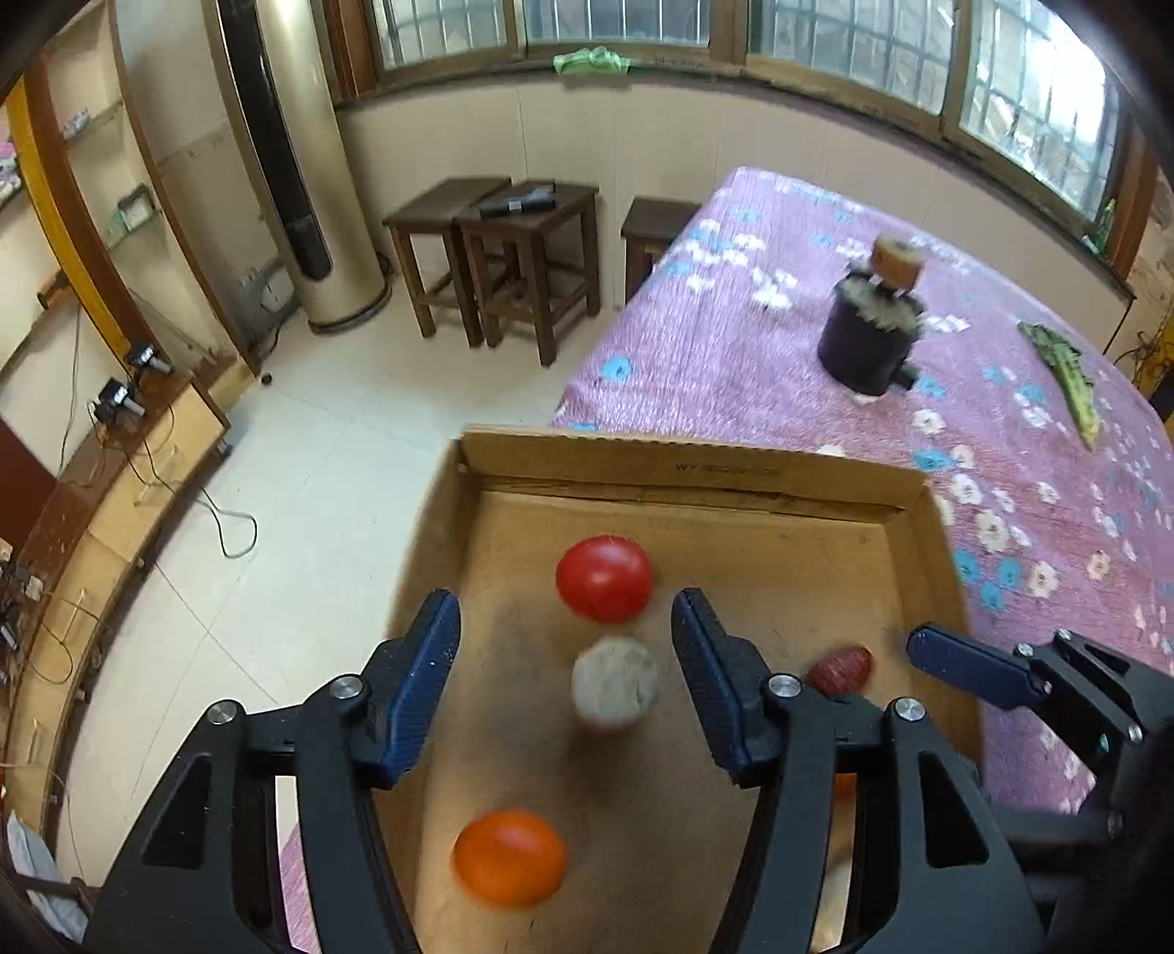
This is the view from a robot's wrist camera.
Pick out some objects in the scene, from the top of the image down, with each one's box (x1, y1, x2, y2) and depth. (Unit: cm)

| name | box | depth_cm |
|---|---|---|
| brown wooden stool | [383, 177, 511, 347] | 109.2 |
| brown wooden stool | [457, 180, 601, 366] | 122.9 |
| brown wooden stool | [621, 197, 701, 301] | 96.3 |
| black cylindrical container | [817, 283, 917, 396] | 21.5 |
| cardboard box | [377, 430, 980, 954] | 17.1 |
| red tomato | [555, 536, 653, 623] | 14.1 |
| white round food piece | [572, 636, 658, 732] | 11.6 |
| dark red fruit | [805, 646, 873, 696] | 12.8 |
| orange fruit | [452, 809, 567, 906] | 9.2 |

